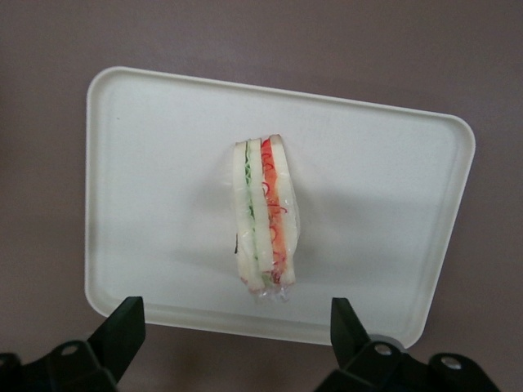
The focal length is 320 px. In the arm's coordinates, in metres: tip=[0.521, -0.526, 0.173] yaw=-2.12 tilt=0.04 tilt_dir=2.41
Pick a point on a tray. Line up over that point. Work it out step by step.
Tray: pixel (148, 188)
Where the gripper would land: (248, 240)
Offset right in the image ≈ -0.107 m
Offset up in the image ≈ 0.031 m
Image right, in the arm's axes = (cos(yaw), sin(yaw)) = (cos(-2.12), sin(-2.12)) = (-0.522, -0.853)
Image up, in the arm's axes = (-sin(yaw), cos(yaw)) = (0.853, -0.522)
Move = offset right · image right + offset up · image up = -0.107 · (-0.522, -0.853) + 0.031 · (0.853, -0.522) = (0.082, 0.075) m
Goal = tip + move = (0.521, -0.526) + (0.082, 0.075) = (0.603, -0.451) m
Distance to move = √(0.082² + 0.075²) = 0.111 m
Lined up already (within 0.02 m)? 0.111 ≥ 0.02, so no
